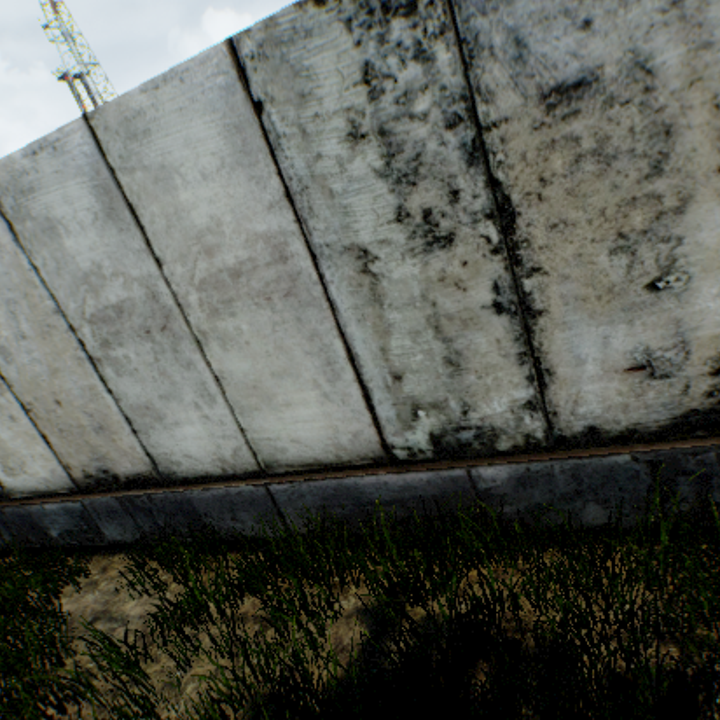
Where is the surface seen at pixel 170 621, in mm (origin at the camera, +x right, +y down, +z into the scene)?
(-1670, 2316, 4828)

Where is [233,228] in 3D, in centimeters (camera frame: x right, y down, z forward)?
(-84, -87, 387)

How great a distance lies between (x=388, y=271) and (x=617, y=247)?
4.39 ft

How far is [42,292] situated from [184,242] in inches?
62.3

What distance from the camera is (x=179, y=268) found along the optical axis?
4.18m

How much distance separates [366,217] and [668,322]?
73.5 inches

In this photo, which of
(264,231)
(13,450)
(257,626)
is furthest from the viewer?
(13,450)

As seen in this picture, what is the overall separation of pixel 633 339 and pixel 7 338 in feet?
16.9

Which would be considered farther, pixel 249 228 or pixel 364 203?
pixel 249 228

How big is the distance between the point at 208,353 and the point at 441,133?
239cm

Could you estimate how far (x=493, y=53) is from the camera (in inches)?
114

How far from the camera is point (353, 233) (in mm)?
3581

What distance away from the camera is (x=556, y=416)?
362 cm

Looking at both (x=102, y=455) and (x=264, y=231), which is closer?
(x=264, y=231)

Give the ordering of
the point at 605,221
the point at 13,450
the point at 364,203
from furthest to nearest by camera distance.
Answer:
the point at 13,450 → the point at 364,203 → the point at 605,221

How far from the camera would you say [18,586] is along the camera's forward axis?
6.02 m

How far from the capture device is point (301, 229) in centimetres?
370

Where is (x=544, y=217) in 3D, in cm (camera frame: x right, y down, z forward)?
(103, -78, 314)

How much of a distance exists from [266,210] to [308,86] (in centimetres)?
78

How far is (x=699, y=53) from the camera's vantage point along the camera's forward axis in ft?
8.56

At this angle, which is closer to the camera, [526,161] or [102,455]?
[526,161]

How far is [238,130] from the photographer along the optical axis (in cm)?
356

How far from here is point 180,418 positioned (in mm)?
4885
